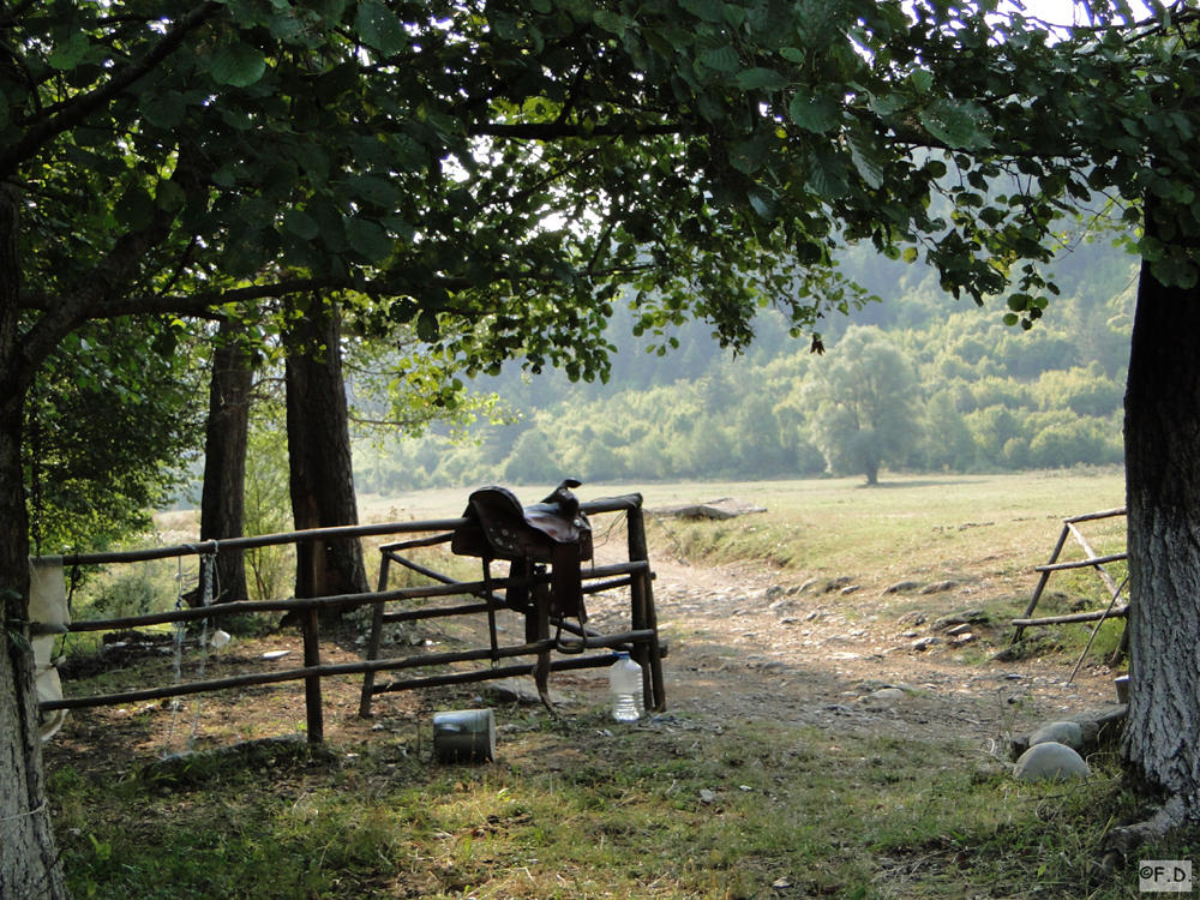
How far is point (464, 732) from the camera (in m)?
5.012
